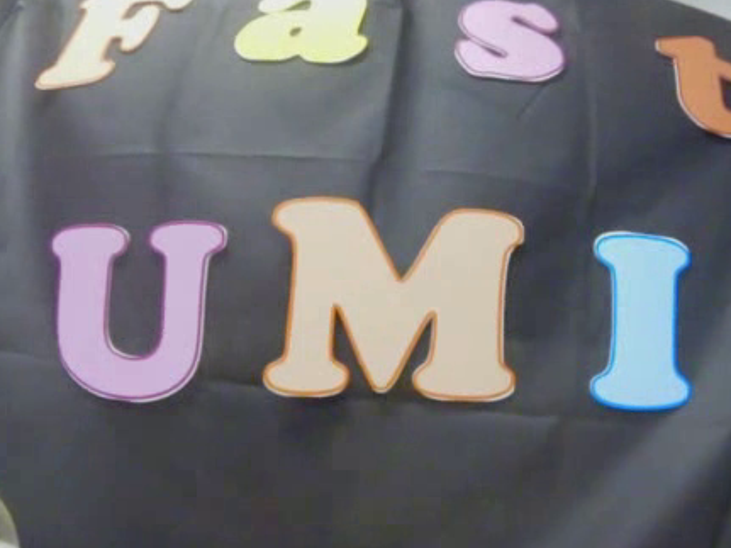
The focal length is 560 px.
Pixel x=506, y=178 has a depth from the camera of 81.8 centimeters.
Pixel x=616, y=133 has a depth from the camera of 85.8 centimeters.
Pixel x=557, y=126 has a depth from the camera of 85.1 centimeters.
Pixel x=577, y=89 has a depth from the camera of 87.7 centimeters.
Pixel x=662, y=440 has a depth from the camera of 72.9 centimeters.
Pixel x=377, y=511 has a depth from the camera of 71.8 centimeters.
